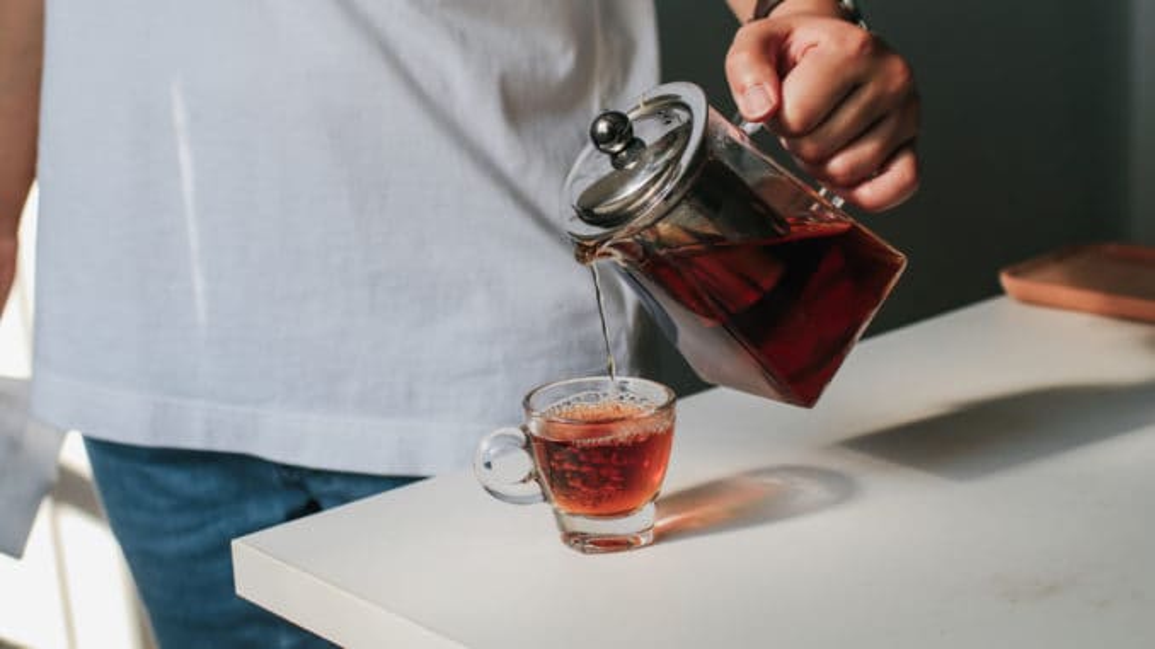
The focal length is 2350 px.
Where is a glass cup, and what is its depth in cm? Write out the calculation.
Pixel: (588, 459)
Endpoints: (477, 476), (672, 443)
Size in pixels = sqrt((672 - 477)^2 + (476 - 443)^2) = 198 px
Actual size: about 8.7 cm
Distance = focal length * actual size / size in pixels = 2350 * 8.7 / 198 = 103.3 cm
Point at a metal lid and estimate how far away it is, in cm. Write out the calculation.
Pixel: (636, 162)
Endpoints: (571, 235), (701, 89)
Size in pixels = sqrt((701 - 571)^2 + (235 - 89)^2) = 195 px
Actual size: about 8.5 cm
Distance = focal length * actual size / size in pixels = 2350 * 8.5 / 195 = 102.4 cm
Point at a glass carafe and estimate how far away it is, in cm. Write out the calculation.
Pixel: (726, 247)
Endpoints: (593, 125), (845, 353)
Size in pixels = sqrt((845 - 593)^2 + (353 - 125)^2) = 340 px
Actual size: about 15.0 cm
Distance = focal length * actual size / size in pixels = 2350 * 15.0 / 340 = 103.7 cm
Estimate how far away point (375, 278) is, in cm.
122.0
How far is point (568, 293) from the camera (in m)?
1.233
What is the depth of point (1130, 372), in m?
1.257
